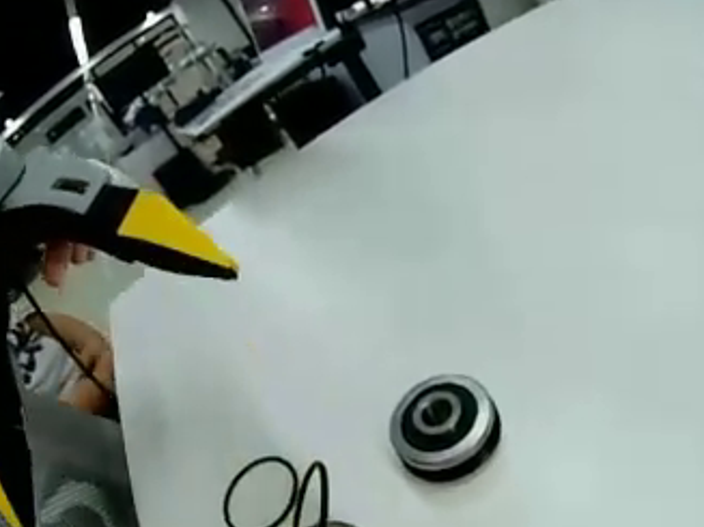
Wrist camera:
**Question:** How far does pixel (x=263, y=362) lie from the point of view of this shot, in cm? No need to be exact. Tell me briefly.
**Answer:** The camera is separated from pixel (x=263, y=362) by 27 centimetres.

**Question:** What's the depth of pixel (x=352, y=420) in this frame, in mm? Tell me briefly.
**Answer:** The camera sees pixel (x=352, y=420) at a depth of 207 millimetres.

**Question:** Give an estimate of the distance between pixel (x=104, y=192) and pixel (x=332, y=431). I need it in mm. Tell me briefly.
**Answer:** Pixel (x=104, y=192) and pixel (x=332, y=431) sit about 148 millimetres from each other.

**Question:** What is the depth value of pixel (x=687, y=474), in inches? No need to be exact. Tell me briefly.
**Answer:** Pixel (x=687, y=474) sits 4 inches from the camera.

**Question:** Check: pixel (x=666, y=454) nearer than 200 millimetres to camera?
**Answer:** Yes

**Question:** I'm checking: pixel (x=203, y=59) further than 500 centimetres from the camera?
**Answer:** No

